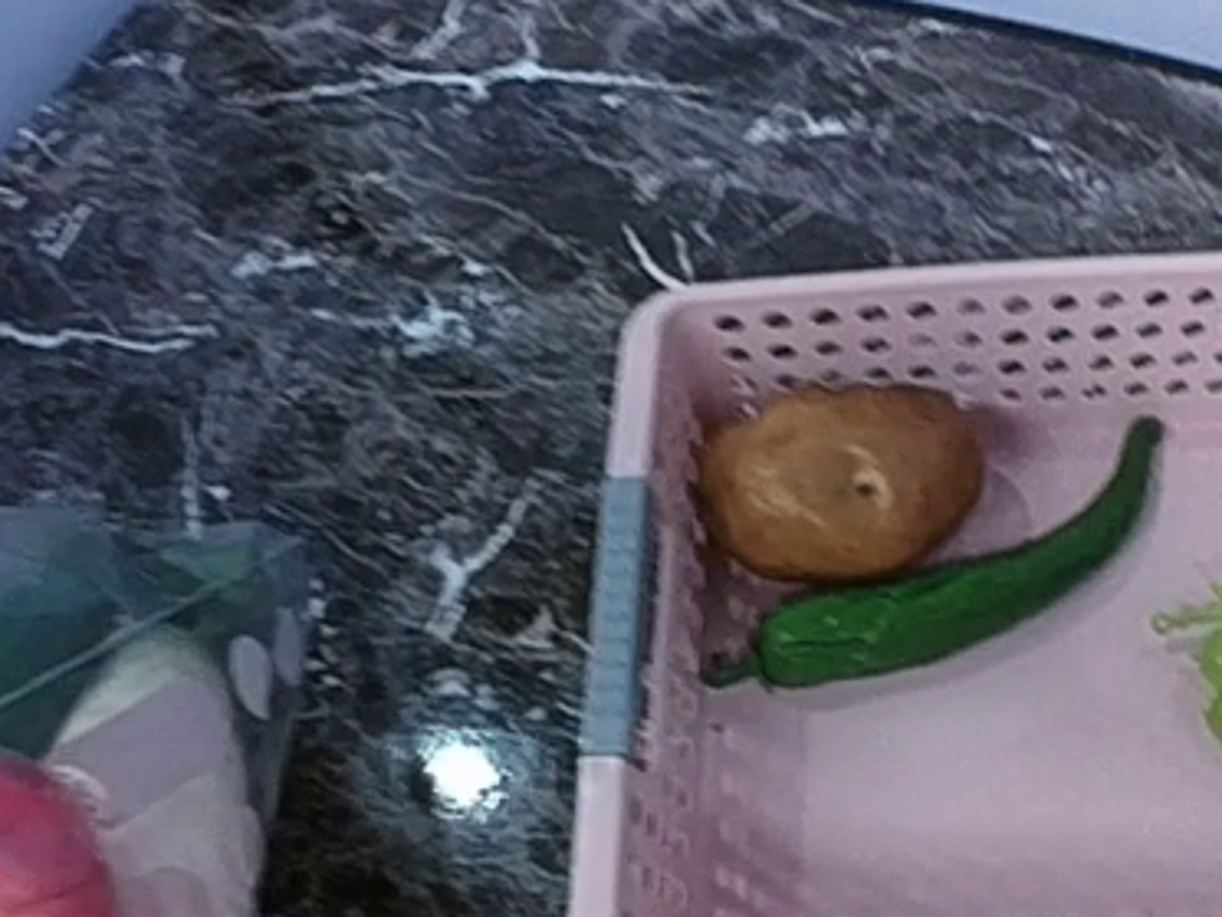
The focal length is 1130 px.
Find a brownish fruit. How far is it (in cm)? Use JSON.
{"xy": [832, 488], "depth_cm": 32.6}
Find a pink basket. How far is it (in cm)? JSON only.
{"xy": [845, 856], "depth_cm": 32.3}
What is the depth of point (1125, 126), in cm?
43.8
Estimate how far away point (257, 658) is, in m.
0.366
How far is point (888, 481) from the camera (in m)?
0.323
